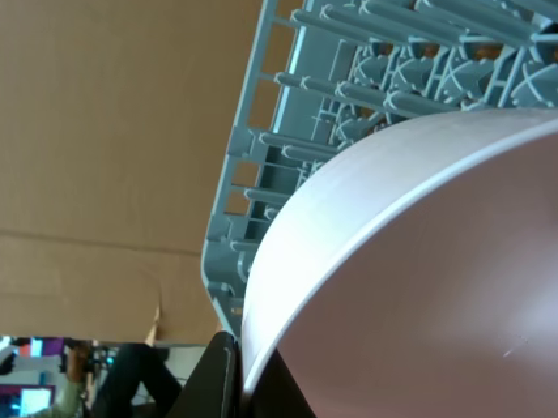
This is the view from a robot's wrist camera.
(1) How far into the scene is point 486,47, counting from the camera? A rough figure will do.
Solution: 29 centimeters
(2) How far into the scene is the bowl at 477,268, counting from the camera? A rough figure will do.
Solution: 15 centimeters
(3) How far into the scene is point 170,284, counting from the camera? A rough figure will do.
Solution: 57 centimeters
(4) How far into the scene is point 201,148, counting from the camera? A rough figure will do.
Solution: 51 centimeters
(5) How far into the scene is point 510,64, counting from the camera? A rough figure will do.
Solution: 27 centimeters
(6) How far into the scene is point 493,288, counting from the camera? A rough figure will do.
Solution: 16 centimeters
